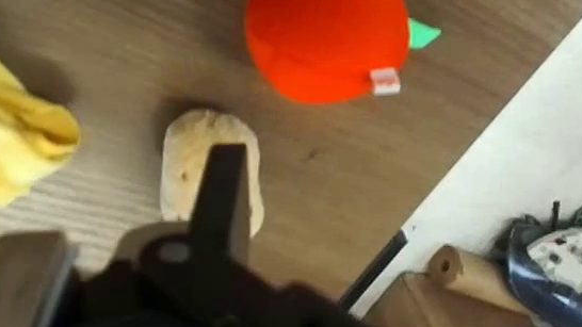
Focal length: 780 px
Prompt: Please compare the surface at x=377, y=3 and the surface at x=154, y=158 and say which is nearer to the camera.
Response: surface at x=377, y=3

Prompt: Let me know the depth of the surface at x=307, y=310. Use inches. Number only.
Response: 3.8

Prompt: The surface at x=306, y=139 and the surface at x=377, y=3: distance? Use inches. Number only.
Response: 3.5

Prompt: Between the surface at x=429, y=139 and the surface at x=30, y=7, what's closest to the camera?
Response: surface at x=30, y=7

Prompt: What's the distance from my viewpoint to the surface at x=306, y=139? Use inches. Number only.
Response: 12.3

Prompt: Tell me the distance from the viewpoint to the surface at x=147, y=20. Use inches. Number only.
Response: 10.3

